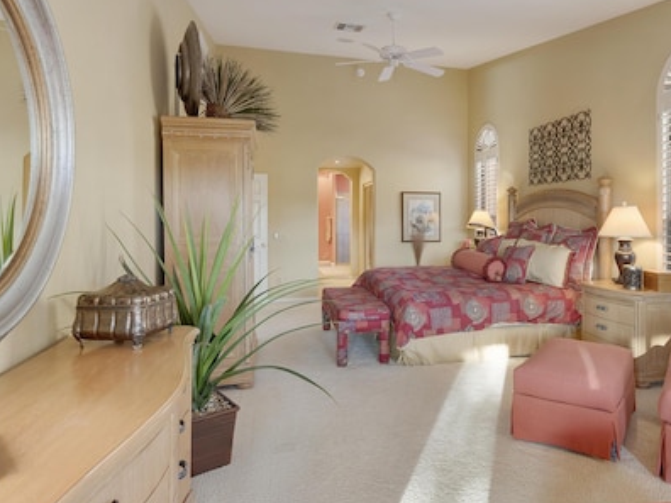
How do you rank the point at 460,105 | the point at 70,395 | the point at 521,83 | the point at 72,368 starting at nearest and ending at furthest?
the point at 70,395 < the point at 72,368 < the point at 521,83 < the point at 460,105

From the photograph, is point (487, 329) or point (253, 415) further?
point (487, 329)

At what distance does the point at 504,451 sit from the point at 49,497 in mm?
2386

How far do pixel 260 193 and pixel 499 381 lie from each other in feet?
13.8

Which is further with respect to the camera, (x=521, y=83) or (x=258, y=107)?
(x=521, y=83)

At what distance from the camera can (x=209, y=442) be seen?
2737mm

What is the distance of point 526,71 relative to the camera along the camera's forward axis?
5906 mm

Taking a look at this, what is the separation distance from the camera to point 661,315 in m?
3.55

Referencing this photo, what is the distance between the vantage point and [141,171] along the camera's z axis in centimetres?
339

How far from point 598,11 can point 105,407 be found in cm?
504

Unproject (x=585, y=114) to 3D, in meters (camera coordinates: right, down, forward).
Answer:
(2.62, -1.44, 4.90)

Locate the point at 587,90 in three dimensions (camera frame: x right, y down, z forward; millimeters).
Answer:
(2628, -1685, 4883)

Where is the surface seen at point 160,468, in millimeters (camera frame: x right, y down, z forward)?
(-444, 565, 1446)

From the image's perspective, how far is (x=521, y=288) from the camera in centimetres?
452

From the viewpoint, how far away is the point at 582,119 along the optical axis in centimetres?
495

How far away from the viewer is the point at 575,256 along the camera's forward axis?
4583mm

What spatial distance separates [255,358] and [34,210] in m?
2.97

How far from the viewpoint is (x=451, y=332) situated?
4283 mm

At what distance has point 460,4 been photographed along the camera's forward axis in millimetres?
4532

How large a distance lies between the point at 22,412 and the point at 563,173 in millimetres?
5264

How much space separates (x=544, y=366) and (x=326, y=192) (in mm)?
9736

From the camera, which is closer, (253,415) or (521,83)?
(253,415)

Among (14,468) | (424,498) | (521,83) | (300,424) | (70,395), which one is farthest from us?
(521,83)
